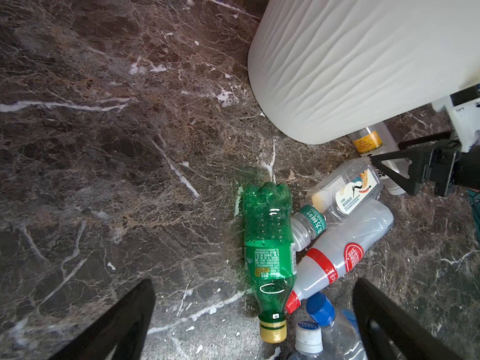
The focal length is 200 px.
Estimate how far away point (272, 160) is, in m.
0.312
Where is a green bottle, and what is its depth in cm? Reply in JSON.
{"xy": [268, 241], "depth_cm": 22.0}
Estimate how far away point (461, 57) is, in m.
0.150
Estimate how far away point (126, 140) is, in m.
0.233
